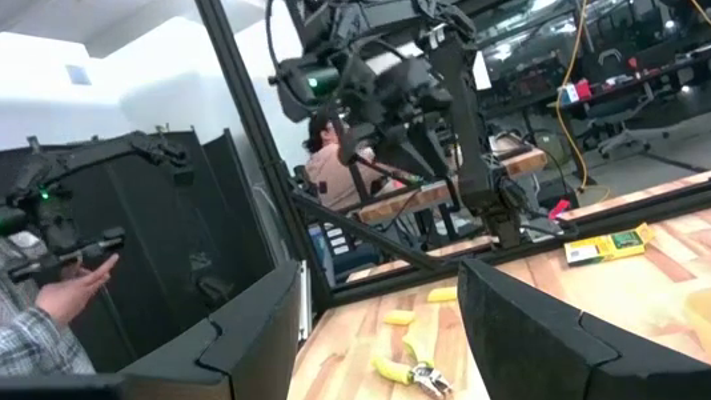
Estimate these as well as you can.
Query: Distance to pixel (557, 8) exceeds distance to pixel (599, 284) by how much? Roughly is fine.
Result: Pixel (557, 8) is 329 centimeters farther back.
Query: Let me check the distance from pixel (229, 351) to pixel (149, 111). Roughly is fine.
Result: approx 419 centimeters
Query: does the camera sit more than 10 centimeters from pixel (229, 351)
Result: Nope.
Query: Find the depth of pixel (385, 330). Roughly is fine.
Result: The depth is 65 centimeters.
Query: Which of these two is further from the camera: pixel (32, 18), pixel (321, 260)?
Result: pixel (32, 18)
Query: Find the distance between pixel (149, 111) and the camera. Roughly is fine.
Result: It's about 377 centimeters away.
